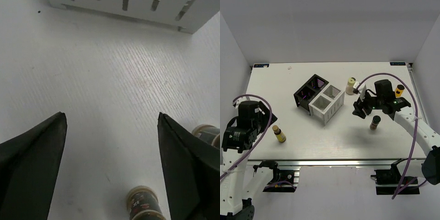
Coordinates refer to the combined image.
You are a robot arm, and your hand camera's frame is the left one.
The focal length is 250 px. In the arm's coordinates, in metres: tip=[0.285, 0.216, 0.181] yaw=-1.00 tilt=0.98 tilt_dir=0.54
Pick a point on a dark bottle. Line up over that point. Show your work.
Dark bottle: pixel (146, 214)
Going straight down, the gripper lands at: (111, 116)
Gap right in the picture ≈ 0.035 m
Gap up in the picture ≈ -0.092 m
Picture right, in the arm's axes = (cos(yaw), sin(yaw)) = (cos(-1.00), sin(-1.00)) = (0.540, -0.841)
Picture up, in the arm's axes = (-sin(yaw), cos(yaw)) = (0.841, 0.540)
Move = gap right × picture right + gap up × picture up = 0.035 × (0.540, -0.841) + (-0.092) × (0.841, 0.540) = (-0.058, -0.079) m
Goal = tip + move = (0.285, 0.216) + (-0.058, -0.079) = (0.227, 0.137) m
Length of the move = √((-0.058)² + (-0.079)²) = 0.098 m
Lined up to begin with (within 0.02 m)? 0.098 ≥ 0.02, so no
